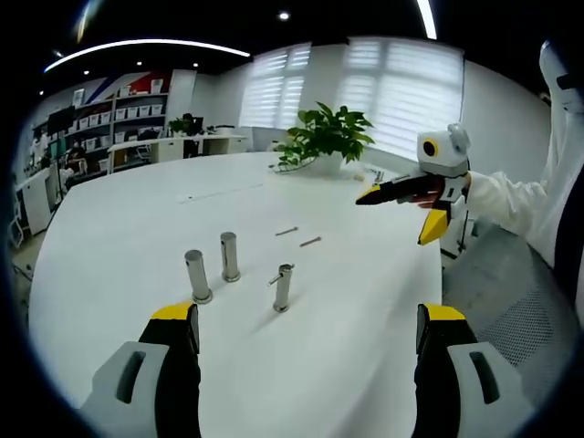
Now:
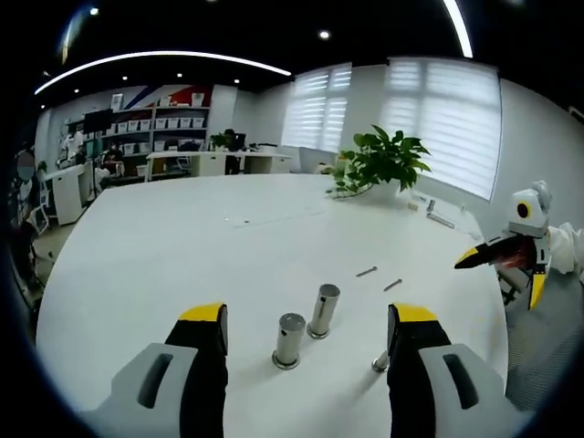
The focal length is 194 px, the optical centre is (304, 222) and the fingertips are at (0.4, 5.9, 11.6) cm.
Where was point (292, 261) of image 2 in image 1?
[225, 225]
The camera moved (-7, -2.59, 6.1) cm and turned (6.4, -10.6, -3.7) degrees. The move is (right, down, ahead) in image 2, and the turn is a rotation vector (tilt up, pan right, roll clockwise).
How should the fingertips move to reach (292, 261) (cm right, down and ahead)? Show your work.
Same point in image 1: (225, 225)
Lens distortion: too large to triangulate
Depth by eye ≈ 31.9 cm
Right of the camera = (x - centre x) × depth / focal length = (292 - 304) × 31.9 / 194 = -2.0 cm
Down from the camera = (y - centre y) × depth / focal length = (261 - 222) × 31.9 / 194 = 6.4 cm
From the fingertips = (right, down, depth) - fingertips = (-2.0, 6.4, 31.9) - (0.4, 5.9, 11.6) = (-2.4, 0.5, 20.3) cm
Between the fingers? no
